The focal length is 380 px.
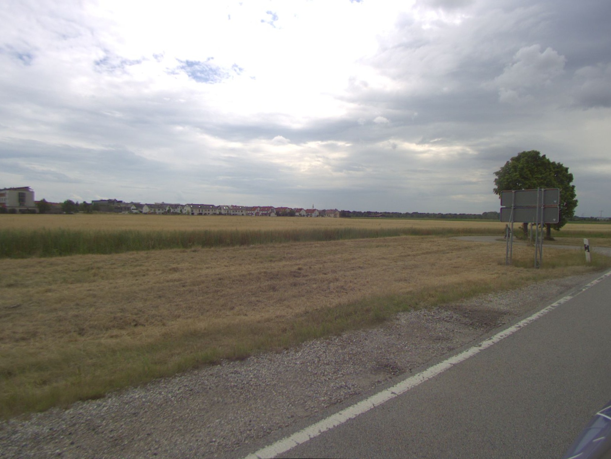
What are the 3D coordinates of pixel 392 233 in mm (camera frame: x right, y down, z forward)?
(8102, 414, 35491)

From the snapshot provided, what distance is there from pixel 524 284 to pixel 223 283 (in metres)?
7.33

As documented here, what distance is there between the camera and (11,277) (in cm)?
932

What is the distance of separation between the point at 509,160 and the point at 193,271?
35.4 meters

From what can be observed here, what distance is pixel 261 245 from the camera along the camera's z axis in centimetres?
2041

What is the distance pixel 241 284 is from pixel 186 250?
29.4 ft

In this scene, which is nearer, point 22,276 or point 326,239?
point 22,276

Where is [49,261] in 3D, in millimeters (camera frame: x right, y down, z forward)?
(-8207, 972, 12138)

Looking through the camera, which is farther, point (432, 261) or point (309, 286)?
point (432, 261)

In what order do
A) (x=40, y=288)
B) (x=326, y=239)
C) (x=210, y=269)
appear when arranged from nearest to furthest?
(x=40, y=288)
(x=210, y=269)
(x=326, y=239)

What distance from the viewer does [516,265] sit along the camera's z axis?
547 inches

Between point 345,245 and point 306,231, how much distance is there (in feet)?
18.9

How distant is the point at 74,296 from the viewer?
738 centimetres

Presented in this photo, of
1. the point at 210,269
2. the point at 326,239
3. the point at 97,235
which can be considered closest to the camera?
the point at 210,269

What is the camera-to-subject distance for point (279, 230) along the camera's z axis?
25.1 metres

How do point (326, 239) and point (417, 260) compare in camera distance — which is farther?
point (326, 239)

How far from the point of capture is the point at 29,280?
9.40m

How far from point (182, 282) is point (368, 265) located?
689 cm

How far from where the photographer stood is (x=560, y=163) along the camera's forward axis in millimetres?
40119

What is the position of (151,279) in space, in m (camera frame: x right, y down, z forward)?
(-3.98, 1.23, 9.76)

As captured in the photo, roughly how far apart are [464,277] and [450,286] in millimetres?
1967

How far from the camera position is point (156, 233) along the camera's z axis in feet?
59.6

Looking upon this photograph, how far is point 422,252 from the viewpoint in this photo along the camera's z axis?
18823 mm
